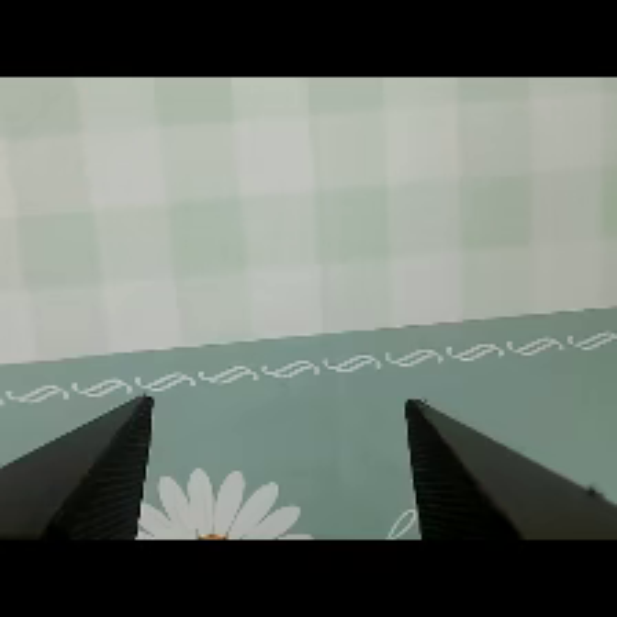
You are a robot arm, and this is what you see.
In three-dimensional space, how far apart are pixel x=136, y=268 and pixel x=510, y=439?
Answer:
Just about 9.1 inches.
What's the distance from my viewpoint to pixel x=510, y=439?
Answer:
It's about 15.0 inches away.
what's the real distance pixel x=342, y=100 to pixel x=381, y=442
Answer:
That's roughly 7.4 inches.
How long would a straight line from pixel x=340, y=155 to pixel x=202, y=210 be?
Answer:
About 3.1 inches apart.
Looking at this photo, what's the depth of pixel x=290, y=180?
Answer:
Estimated at 13.6 inches.
